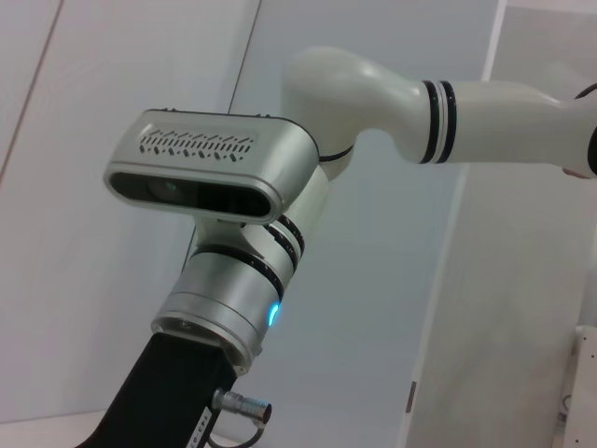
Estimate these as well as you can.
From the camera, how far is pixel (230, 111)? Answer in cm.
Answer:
about 94.4 centimetres
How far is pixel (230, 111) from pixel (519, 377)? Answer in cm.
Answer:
about 119.5 centimetres
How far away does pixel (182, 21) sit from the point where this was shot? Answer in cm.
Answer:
about 78.1 centimetres
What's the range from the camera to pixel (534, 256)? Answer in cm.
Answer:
about 168.7 centimetres
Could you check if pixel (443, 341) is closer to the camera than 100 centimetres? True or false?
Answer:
false
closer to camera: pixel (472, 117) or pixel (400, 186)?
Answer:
pixel (472, 117)
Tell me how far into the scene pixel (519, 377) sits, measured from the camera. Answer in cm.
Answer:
about 163.7 centimetres
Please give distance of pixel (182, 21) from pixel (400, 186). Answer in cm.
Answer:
about 38.5 centimetres
